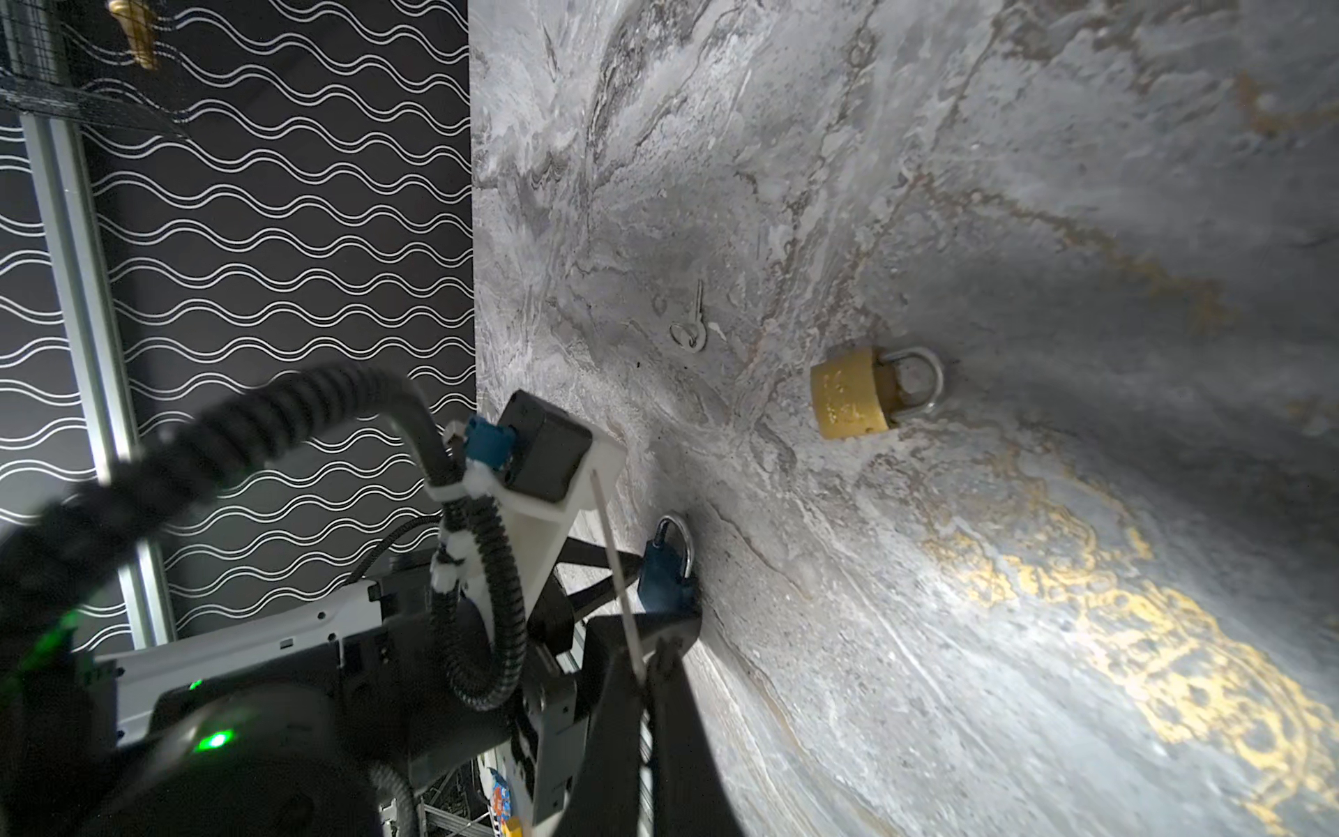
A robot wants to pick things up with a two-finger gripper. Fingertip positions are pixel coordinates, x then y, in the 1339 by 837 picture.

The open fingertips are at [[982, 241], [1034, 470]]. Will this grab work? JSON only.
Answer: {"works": false, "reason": "misses"}

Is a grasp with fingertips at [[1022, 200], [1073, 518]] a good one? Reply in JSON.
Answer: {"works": false, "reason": "misses"}

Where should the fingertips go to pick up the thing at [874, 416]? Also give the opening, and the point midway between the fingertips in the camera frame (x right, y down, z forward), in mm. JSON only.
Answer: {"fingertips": [[866, 313], [896, 467]], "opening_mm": 47, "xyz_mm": [75, -5, 148]}

